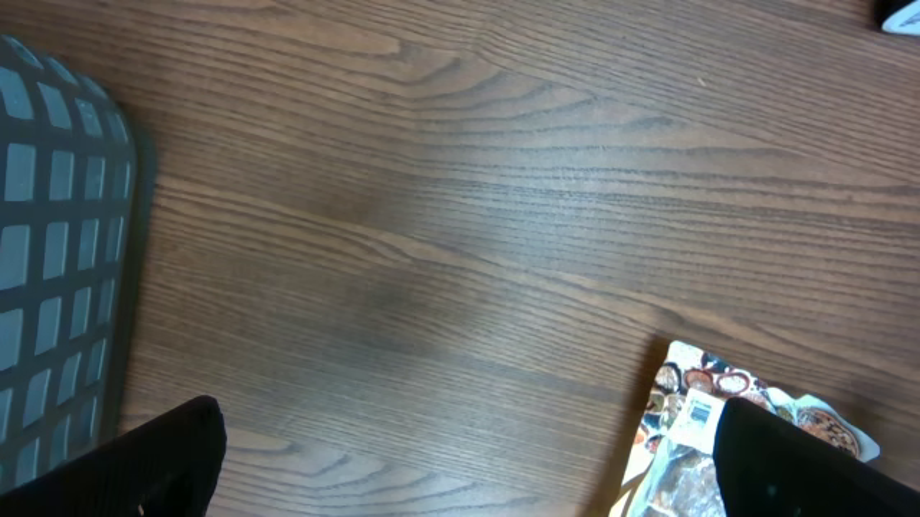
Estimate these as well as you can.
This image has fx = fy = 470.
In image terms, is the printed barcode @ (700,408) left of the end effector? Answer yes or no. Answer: No.
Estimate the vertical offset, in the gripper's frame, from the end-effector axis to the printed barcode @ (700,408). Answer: Down 17cm.
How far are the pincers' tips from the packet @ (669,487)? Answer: Roughly 32cm.
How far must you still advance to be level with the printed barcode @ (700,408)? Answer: Roughly 18cm.
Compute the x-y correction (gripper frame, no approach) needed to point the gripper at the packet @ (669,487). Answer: Right 15cm, down 23cm.
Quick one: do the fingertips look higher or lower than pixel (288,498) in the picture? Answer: Higher.
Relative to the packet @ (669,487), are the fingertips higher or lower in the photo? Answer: Higher.
